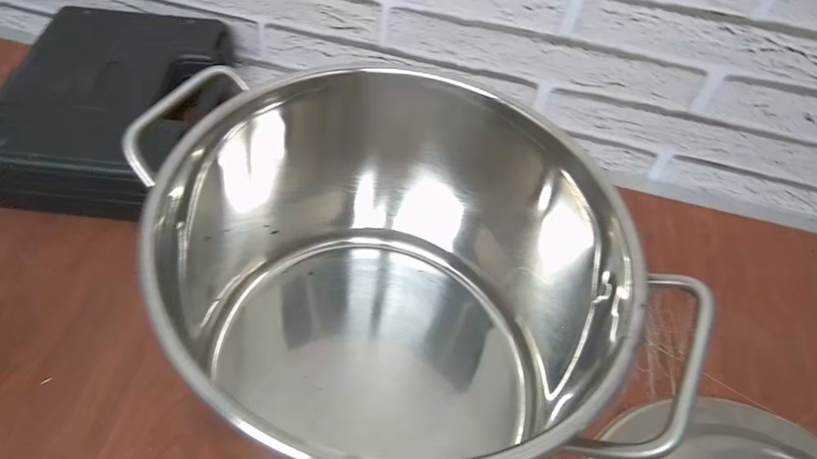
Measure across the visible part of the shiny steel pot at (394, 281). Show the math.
Actual size ≈ 25.8 cm
Edges: (169, 359), (617, 195)
Apparent size = √((617 − 169)² + (359 − 195)²) = 477 px
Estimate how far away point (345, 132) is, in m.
0.420
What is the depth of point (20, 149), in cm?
46.5
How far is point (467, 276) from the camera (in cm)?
44.4
